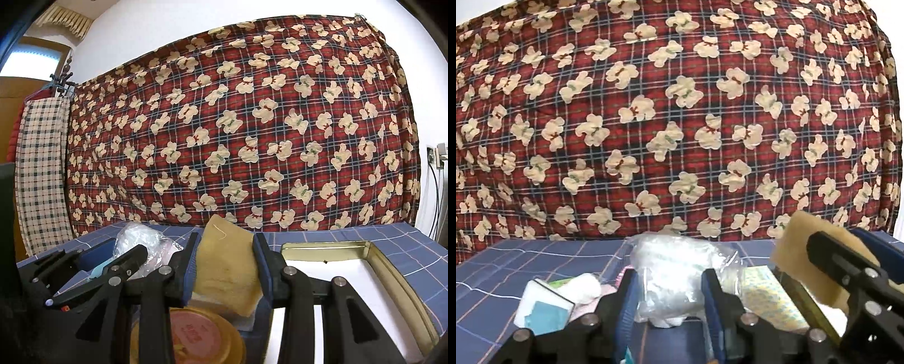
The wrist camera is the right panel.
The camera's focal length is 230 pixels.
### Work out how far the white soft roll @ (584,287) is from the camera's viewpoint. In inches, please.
8.5

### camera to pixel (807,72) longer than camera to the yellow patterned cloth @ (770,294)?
yes

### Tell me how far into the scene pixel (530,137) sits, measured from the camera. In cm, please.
45.5

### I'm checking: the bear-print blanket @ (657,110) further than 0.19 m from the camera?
yes

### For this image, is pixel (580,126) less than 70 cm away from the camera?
yes

